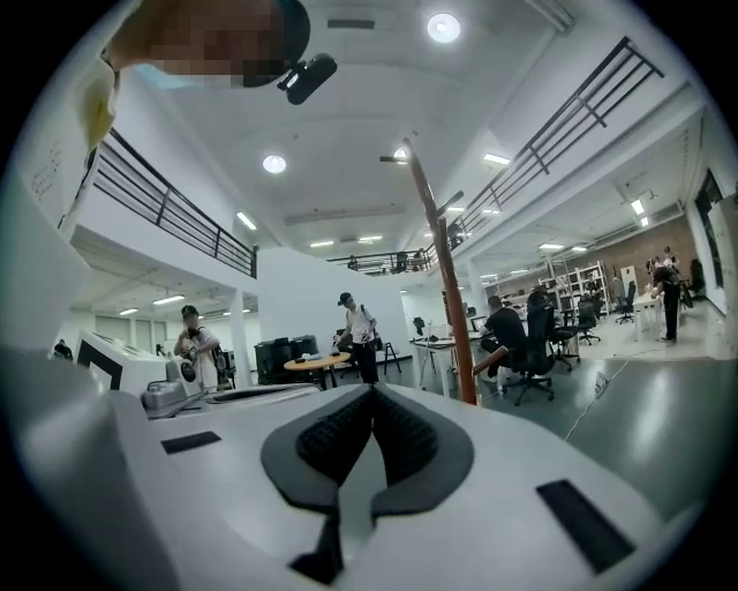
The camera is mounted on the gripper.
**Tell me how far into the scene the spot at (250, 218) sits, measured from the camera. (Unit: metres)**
Approximately 4.59 meters.

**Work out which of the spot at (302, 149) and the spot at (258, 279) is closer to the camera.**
The spot at (302, 149).

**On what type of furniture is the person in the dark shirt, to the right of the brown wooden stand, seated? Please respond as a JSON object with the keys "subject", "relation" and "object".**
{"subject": "person in dark shirt", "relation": "on", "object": "office chair"}

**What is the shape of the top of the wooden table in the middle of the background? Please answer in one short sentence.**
The tabletop is round.

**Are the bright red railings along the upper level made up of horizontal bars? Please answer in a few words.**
Yes, but the railings are dark, not red.

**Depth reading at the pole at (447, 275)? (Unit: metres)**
Approximately 0.39 meters.

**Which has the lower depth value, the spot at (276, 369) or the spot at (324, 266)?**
The spot at (276, 369).

